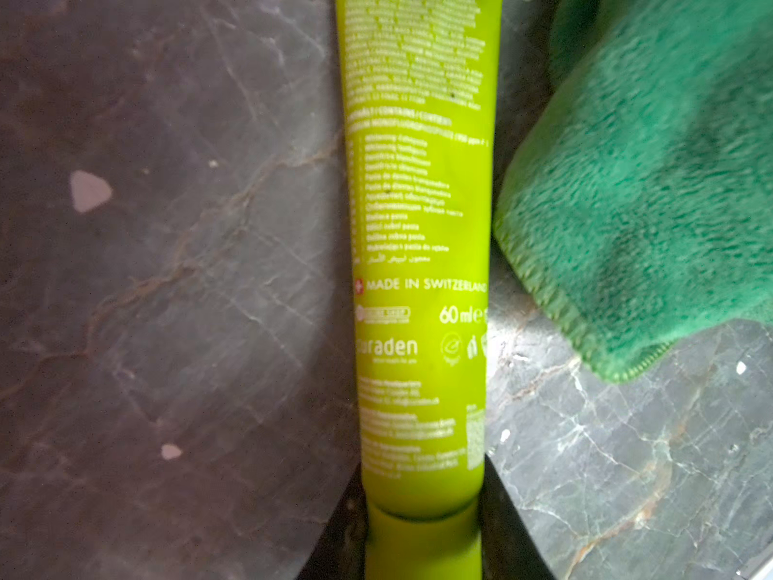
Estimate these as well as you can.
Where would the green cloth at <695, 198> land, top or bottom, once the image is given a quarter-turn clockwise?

Bottom.

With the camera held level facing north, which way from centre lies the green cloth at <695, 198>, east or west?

East.

